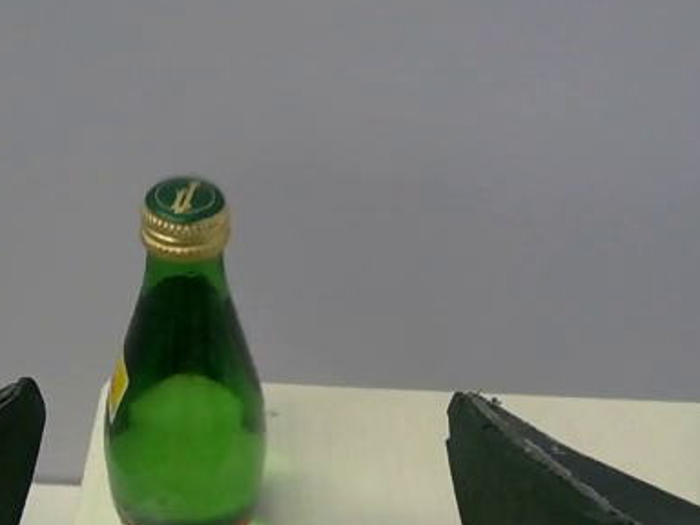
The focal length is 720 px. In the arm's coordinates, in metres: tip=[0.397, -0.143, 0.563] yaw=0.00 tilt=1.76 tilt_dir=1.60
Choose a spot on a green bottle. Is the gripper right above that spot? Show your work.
Green bottle: pixel (185, 427)
Going straight down, the gripper lands: below the picture
Error right in the picture ≈ -0.017 m
Error up in the picture ≈ 0.079 m
Picture right, in the arm's axes = (cos(yaw), sin(yaw)) = (cos(0.00), sin(0.00)) = (1.000, 0.000)
Picture up, in the arm's axes = (-sin(yaw), cos(yaw)) = (0.000, 1.000)
Move = error right × picture right + error up × picture up = -0.017 × (1.000, 0.000) + 0.079 × (0.000, 1.000) = (-0.017, 0.079) m
Target = tip + move = (0.397, -0.143) + (-0.017, 0.079) = (0.380, -0.064) m
Distance to move = √((-0.017)² + 0.079²) = 0.081 m
Lined up (within 0.02 m)? 0.081 ≥ 0.02, so no
